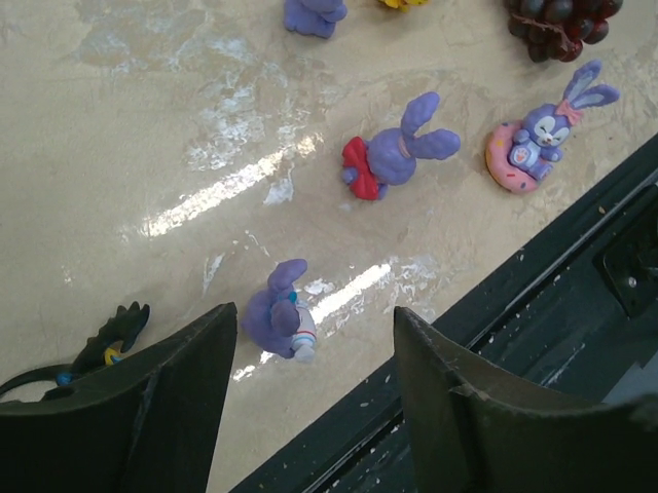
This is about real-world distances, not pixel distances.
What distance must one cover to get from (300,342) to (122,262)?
11.4cm

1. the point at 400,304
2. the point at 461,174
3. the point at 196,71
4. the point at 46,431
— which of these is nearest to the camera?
the point at 46,431

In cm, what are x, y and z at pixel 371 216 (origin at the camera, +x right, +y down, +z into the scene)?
(2.6, -2.5, 29.3)

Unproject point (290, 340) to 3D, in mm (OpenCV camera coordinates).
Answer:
(-25, 49, 218)

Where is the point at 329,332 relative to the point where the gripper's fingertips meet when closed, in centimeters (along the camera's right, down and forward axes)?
(0.4, 3.2, 12.5)

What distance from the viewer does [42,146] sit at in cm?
22.3

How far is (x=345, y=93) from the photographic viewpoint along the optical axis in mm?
295

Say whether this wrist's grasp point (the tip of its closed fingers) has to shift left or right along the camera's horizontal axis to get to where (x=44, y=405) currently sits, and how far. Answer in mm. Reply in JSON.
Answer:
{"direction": "left", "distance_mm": 38}

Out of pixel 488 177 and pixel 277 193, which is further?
pixel 488 177

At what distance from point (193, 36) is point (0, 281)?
185mm

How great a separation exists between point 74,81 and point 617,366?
0.47m

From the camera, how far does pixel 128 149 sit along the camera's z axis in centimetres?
23.9

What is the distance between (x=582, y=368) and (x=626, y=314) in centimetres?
7.5

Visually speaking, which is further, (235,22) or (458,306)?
(458,306)

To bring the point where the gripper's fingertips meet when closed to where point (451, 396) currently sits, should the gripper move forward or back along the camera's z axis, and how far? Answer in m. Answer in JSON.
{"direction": "back", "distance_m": 0.071}

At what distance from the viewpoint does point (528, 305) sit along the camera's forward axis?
0.34m

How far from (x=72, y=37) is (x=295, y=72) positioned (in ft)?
0.45

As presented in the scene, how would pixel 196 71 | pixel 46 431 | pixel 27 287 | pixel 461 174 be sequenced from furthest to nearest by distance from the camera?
pixel 461 174
pixel 196 71
pixel 27 287
pixel 46 431

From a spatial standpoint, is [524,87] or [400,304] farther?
[524,87]

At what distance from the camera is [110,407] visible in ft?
0.21

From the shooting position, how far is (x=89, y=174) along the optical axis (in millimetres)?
230

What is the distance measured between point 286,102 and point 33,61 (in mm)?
147

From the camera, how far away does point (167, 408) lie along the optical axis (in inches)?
3.34

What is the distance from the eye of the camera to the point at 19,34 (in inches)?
8.84

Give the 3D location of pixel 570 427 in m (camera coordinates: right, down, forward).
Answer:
(0.026, 0.019, 0.043)

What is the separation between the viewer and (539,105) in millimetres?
365

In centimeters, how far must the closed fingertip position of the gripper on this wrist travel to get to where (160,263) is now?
13.4
